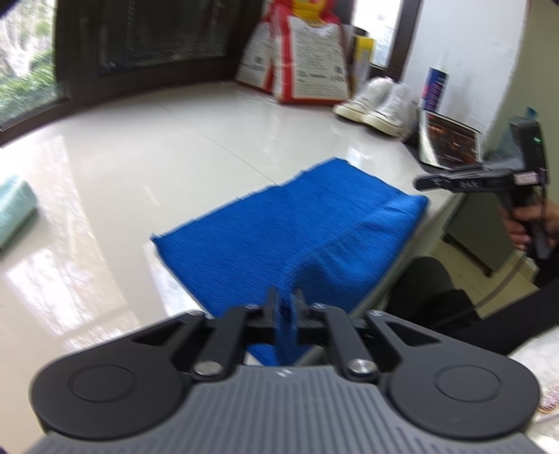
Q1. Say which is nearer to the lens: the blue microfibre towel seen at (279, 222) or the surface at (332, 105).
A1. The blue microfibre towel seen at (279, 222)

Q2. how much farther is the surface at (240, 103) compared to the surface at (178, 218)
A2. 0.372 m

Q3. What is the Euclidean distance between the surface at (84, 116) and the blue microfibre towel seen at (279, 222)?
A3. 0.706 m

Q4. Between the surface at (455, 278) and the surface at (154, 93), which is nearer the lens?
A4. The surface at (154, 93)

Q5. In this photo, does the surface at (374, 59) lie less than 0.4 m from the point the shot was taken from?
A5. Nope

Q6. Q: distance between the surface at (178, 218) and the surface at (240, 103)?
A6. 0.498 m

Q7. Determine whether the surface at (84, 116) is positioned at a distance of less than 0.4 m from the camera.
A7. Nope

